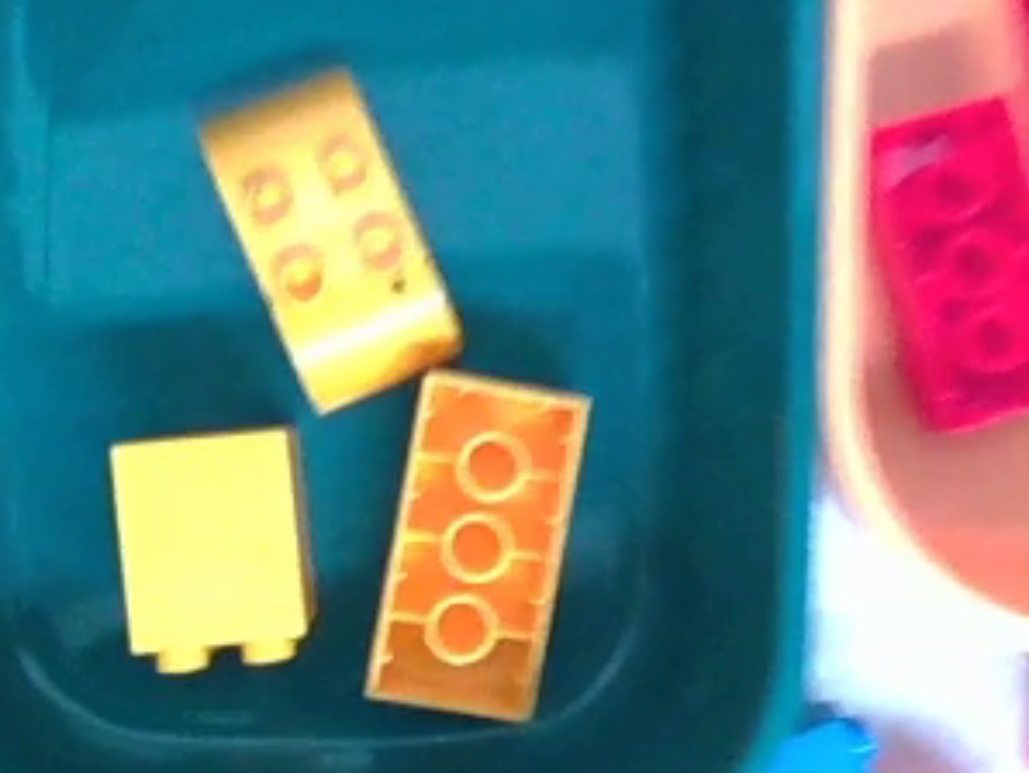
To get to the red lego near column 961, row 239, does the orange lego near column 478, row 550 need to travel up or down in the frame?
up
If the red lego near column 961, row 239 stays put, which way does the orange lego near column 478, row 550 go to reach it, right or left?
right
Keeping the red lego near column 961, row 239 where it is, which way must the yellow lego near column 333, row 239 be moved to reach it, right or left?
right
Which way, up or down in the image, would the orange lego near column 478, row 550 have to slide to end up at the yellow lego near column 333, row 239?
up
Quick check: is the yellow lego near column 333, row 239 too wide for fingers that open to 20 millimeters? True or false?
true
